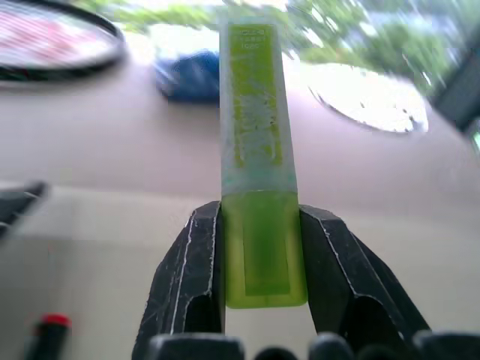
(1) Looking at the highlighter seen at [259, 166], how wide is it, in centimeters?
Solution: Roughly 2.3 cm
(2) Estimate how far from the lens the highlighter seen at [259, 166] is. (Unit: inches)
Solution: Roughly 3.7 in
